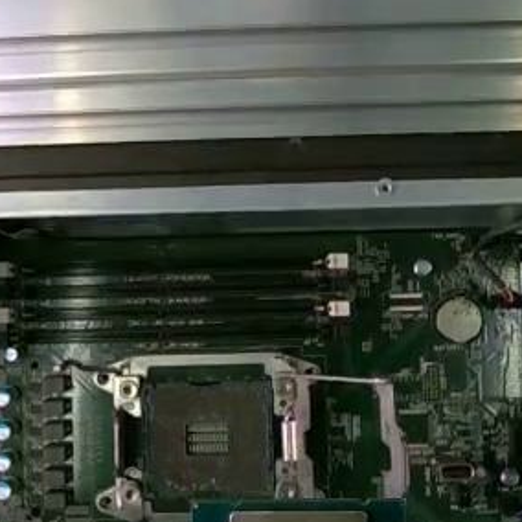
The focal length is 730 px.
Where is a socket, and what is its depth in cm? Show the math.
Location: (203, 434)
Opposite edges: (111, 437), (302, 437)
Size in pixels = 302 - 111 = 191 px
True size ≈ 8.5 cm
Depth = focal length × true size / size in pixels = 730 × 8.5 / 191 = 32.5 cm
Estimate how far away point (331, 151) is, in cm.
18.4
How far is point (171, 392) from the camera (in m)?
0.328
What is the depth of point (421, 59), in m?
0.363
